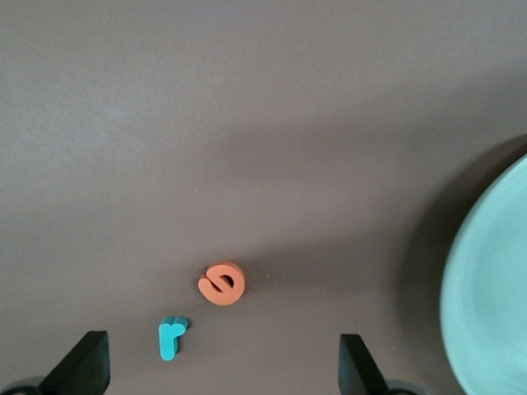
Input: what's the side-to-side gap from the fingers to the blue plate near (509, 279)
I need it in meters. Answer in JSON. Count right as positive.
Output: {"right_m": 0.163}
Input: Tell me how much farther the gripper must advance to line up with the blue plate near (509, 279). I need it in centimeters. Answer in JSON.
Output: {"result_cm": 6.6}
